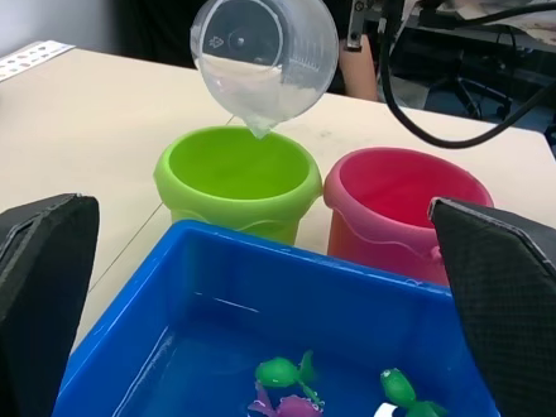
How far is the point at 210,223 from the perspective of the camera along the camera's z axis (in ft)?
1.020

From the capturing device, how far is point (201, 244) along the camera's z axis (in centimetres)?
30.0

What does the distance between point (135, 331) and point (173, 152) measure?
0.140 meters

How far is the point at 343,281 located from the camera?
0.923 ft

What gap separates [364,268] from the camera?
11.12 inches

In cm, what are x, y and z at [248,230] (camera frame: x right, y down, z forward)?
(-1.9, 1.3, 31.2)

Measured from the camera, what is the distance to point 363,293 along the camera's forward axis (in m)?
0.281

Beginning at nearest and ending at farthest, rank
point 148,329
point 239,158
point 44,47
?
point 148,329
point 239,158
point 44,47

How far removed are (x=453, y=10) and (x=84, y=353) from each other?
1.047 feet

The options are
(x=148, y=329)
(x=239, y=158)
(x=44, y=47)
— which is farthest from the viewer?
(x=44, y=47)

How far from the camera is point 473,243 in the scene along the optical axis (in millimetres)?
88

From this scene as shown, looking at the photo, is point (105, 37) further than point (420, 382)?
Yes

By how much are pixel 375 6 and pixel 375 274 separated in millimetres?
179

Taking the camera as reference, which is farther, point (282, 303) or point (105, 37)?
point (105, 37)

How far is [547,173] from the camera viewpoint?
56.3 cm

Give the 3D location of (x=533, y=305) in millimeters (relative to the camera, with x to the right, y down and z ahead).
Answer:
(36, 13, 72)

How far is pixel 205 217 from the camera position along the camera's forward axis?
0.310m

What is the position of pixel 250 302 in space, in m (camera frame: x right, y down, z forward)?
(-0.018, 0.057, 0.308)

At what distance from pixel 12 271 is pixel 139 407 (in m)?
0.232

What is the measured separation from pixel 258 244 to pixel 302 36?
0.447 ft

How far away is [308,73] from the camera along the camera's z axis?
1.078 feet

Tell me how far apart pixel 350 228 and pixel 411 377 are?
0.095 meters

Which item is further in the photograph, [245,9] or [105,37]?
[105,37]
